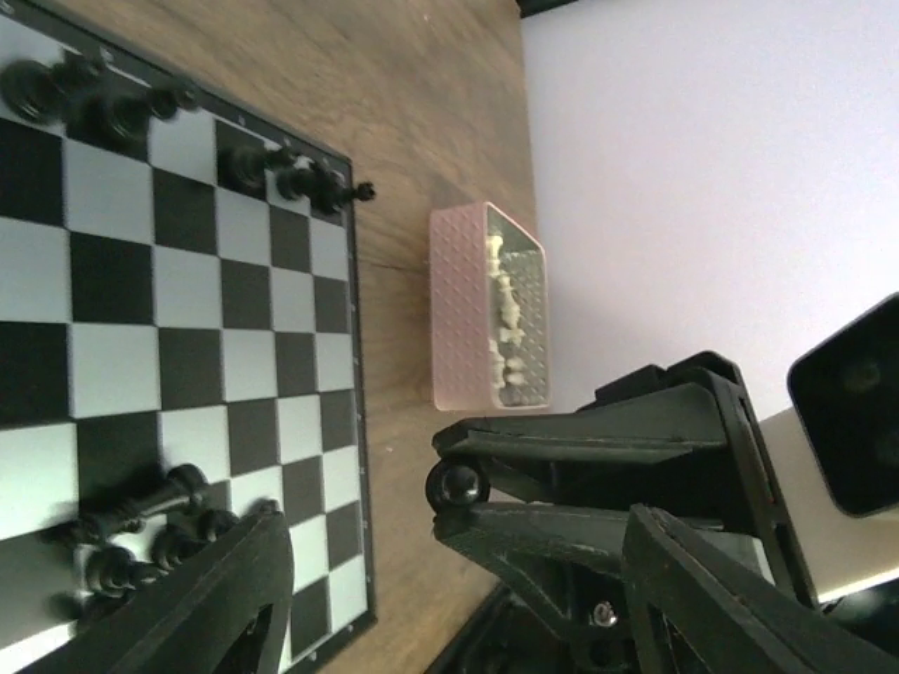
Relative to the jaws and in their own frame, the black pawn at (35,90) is 12.9 centimeters left, 7.1 centimeters up and 11.2 centimeters forward.
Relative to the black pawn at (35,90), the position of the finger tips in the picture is lower.
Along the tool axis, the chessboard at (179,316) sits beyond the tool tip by 13.2 centimeters.
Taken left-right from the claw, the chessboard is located 11.1 centimeters left.
